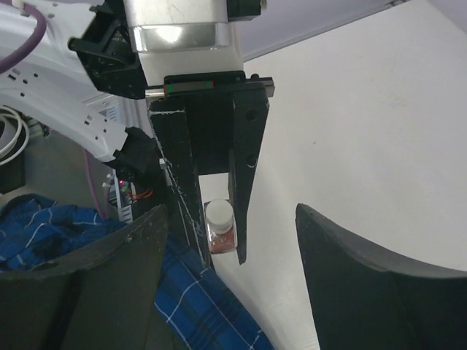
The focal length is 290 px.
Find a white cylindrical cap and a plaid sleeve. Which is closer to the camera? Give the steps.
White cylindrical cap: at (220, 211), depth ≈ 16.4 cm
Plaid sleeve: at (201, 310), depth ≈ 43.3 cm
Compare the depths: 16.4 < 43.3
Closer: white cylindrical cap
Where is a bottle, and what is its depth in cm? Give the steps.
Position in the image: (221, 227)
Opposite edges: (206, 228), (234, 224)
Span in pixels = √((234 - 206)² + (228 - 224)²) = 28 px
Physical span ≈ 1.8 cm
Distance = focal length · physical span / span in pixels = 290 · 1.8 / 28 = 18.6 cm
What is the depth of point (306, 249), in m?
0.127
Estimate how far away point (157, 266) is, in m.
0.129
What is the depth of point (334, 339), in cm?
9.4
